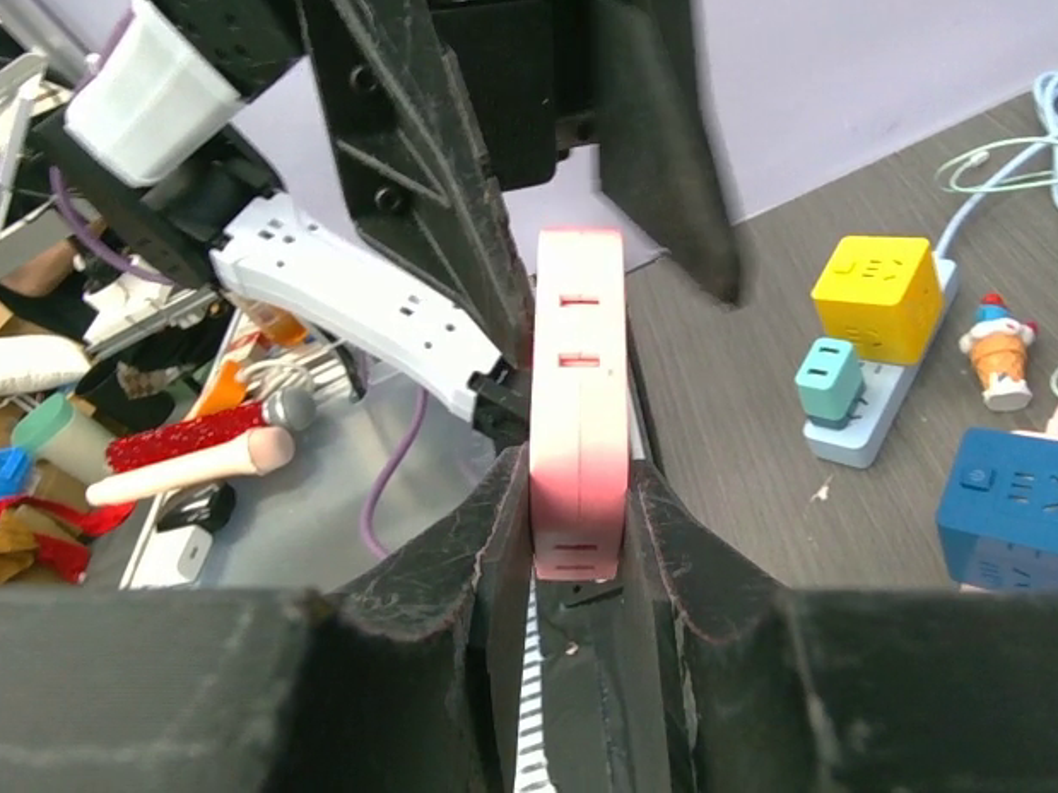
<question>Say the depth of the blue cube socket at pixel column 1019, row 498. [millimetres] Roughly is fine.</question>
<answer>338</answer>
<question>Say the depth of the pink power strip. [millimetres] Roughly is fine.</question>
<answer>127</answer>
<question>longest dimension the pink power strip
[millimetres] Roughly is fine.</question>
<answer>66</answer>
